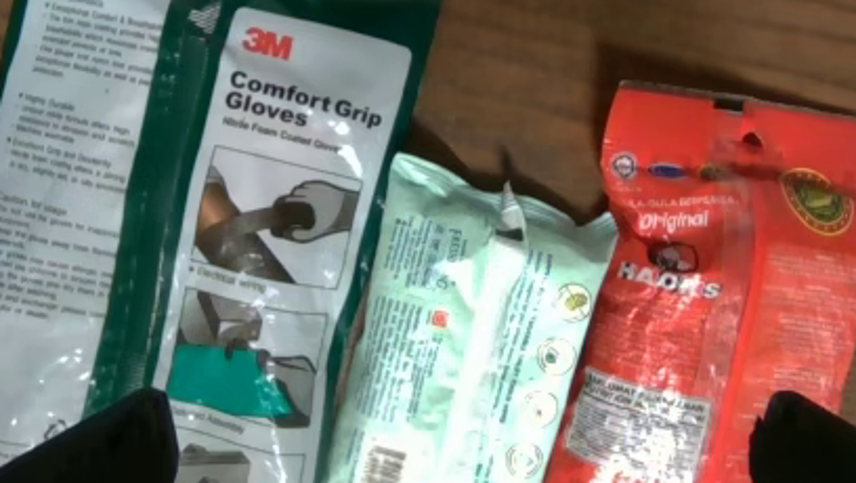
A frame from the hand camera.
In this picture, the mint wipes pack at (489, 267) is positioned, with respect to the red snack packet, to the left.
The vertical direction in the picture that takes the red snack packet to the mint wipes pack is down.
